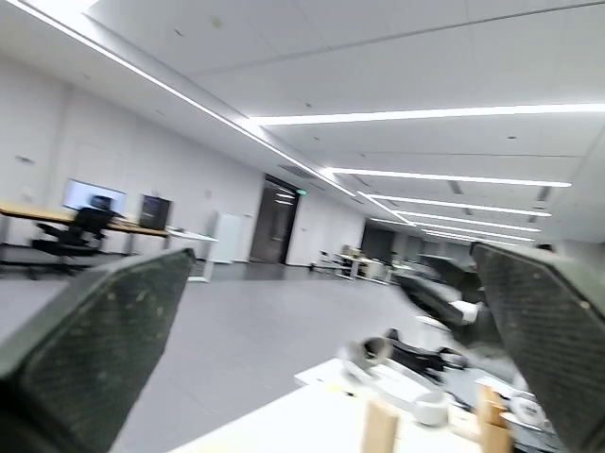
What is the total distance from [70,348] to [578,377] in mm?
97

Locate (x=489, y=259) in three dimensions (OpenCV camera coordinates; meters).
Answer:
(0.050, 0.005, 0.085)

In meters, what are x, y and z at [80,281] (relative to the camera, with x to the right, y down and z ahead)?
(-0.049, 0.008, 0.059)

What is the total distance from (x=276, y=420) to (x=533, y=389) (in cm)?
60.7

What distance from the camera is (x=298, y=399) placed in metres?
0.654

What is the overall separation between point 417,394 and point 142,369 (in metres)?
0.837

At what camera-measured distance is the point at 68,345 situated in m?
0.050

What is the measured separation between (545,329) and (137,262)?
0.311ft

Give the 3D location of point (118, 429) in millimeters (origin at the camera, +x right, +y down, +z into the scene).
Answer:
(-43, 40, 60)

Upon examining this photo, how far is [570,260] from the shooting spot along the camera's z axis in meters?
0.065

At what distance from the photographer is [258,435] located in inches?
20.42

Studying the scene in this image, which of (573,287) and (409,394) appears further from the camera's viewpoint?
(409,394)

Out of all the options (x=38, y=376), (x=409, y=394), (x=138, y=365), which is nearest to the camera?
(x=38, y=376)

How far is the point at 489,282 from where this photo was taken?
86 mm

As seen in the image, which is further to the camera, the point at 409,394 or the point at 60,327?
the point at 409,394

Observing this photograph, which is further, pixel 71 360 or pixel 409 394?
pixel 409 394

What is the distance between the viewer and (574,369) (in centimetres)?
5.7

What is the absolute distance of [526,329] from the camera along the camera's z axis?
0.232 ft

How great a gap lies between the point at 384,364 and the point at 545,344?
91.5cm

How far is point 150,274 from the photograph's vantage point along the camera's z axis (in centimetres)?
7.0

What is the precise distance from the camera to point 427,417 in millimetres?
639

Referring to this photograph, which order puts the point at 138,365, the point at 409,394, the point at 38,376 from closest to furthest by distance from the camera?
the point at 38,376 → the point at 138,365 → the point at 409,394

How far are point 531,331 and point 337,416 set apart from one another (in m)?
0.665
